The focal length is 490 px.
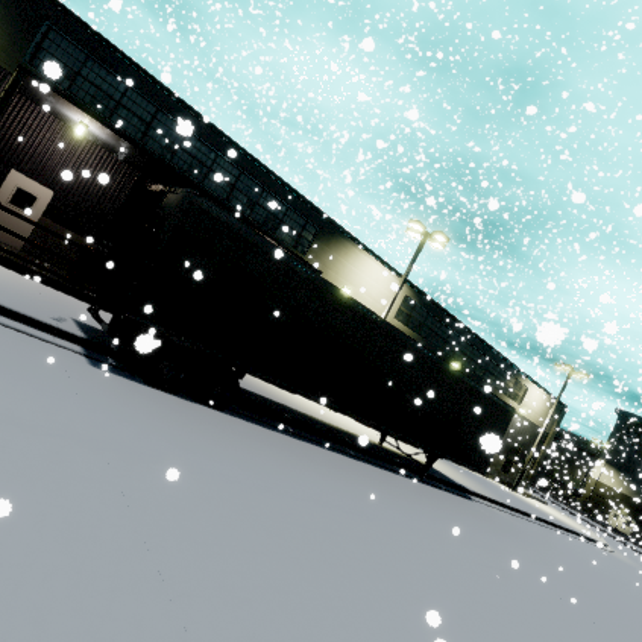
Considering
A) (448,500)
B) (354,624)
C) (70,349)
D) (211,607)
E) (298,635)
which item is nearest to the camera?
(211,607)

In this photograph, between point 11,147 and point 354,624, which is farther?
point 11,147

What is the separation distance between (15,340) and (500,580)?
9871mm

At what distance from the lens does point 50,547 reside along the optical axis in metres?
3.59

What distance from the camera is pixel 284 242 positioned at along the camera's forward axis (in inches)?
859

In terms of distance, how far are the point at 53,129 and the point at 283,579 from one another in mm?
18329

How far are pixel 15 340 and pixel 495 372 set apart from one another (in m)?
31.2

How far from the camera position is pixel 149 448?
6560mm

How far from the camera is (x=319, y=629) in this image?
4401 mm

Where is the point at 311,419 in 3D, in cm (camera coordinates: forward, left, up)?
(1559, 29, -314)

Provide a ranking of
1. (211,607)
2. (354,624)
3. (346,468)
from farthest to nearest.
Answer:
(346,468) → (354,624) → (211,607)

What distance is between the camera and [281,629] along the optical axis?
411cm

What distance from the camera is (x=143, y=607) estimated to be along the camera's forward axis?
11.4 ft

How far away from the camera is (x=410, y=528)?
9702 mm

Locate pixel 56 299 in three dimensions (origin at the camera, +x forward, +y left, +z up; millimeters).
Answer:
(12620, 6892, 567)

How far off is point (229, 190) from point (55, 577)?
18159 millimetres

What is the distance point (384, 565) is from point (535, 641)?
2501 millimetres

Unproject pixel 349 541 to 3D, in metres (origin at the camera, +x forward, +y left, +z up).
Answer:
(7.13, -0.42, -3.20)

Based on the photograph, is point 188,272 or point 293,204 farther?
point 293,204

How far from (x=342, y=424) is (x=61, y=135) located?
49.2ft

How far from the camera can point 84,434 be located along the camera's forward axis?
5.86 m

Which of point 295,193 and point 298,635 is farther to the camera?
point 295,193

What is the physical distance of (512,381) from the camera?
3546 centimetres
